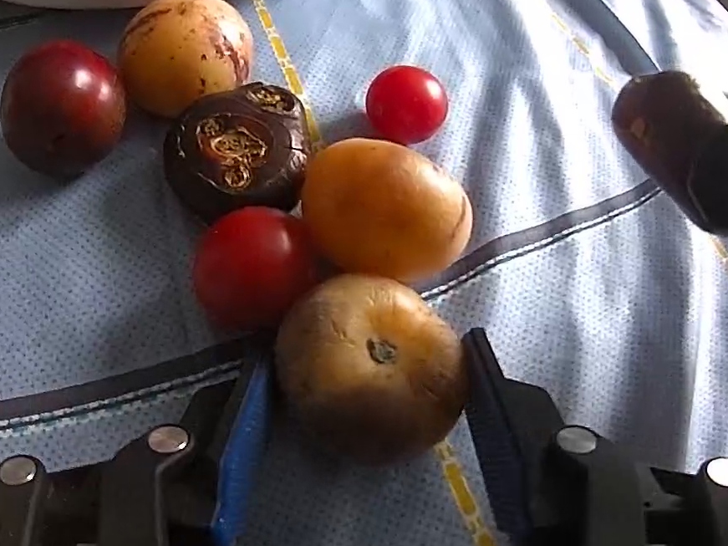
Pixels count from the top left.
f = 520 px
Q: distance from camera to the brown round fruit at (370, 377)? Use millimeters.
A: 101 millimeters
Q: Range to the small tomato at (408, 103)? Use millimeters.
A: 163 millimeters
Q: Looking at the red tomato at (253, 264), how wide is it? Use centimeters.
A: 3 centimeters
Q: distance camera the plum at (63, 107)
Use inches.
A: 5 inches
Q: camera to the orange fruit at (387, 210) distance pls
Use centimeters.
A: 12 centimeters
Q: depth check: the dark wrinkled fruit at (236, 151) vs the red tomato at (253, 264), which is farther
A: The dark wrinkled fruit
